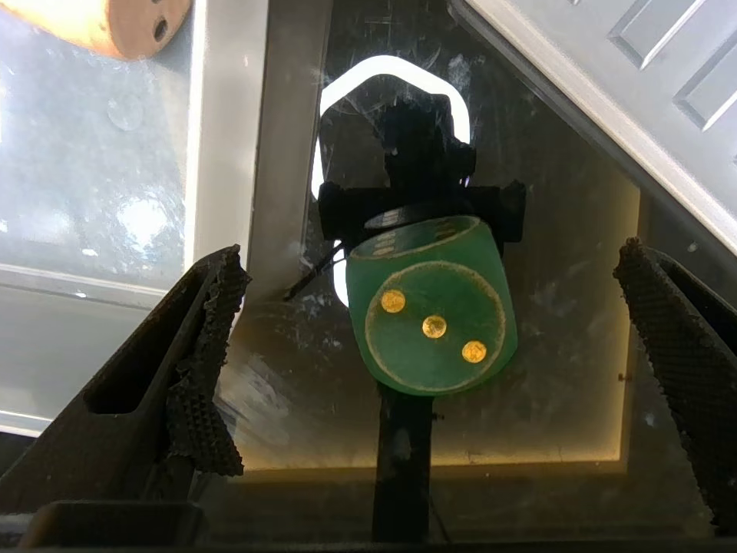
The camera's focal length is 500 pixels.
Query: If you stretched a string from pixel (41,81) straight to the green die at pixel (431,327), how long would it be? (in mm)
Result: 176
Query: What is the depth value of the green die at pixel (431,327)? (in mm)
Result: 148
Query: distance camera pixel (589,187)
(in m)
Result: 0.18
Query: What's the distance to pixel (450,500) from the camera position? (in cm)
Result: 23
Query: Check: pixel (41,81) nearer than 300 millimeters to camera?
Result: yes
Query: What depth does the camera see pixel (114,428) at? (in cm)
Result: 7
